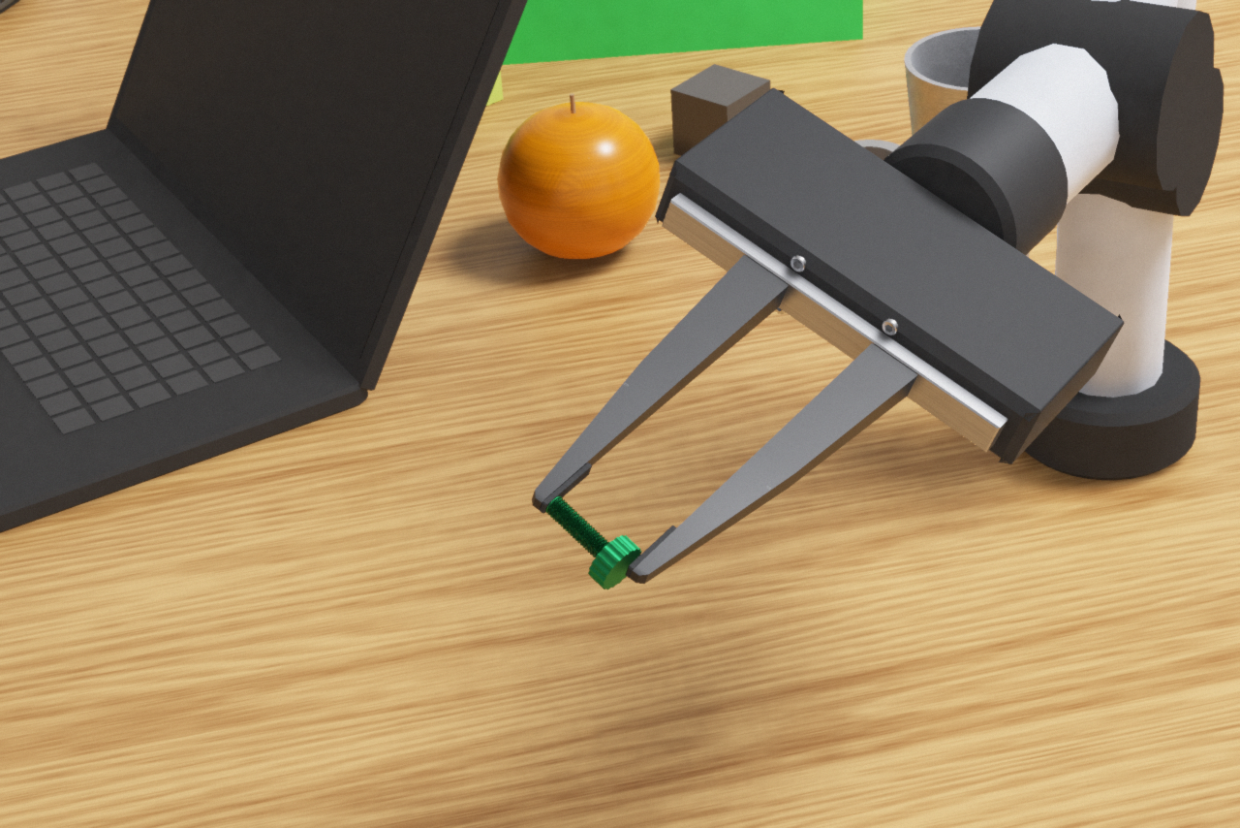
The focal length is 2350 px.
1. I'd like the distance from the camera to pixel 466,3.
A) 62 inches
B) 30 inches
C) 43 inches
D) 21 inches
C)
2. depth of the bolt seen at 604,552
A) 9 inches
B) 15 inches
C) 24 inches
C)
3. How far is the laptop seen at 229,234 from me, looking through this camera?
A) 49 inches
B) 106 inches
C) 33 inches
D) 72 inches
A)
4. Checking: how far is pixel 712,115 from my camera right now?
A) 51 inches
B) 107 inches
A)
5. Distance of pixel 384,611 from the lens?
A) 23 inches
B) 39 inches
C) 14 inches
B)
